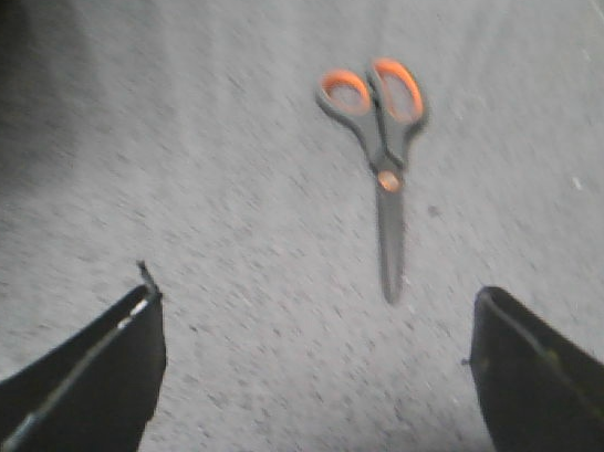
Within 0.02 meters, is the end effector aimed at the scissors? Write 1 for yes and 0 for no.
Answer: 0
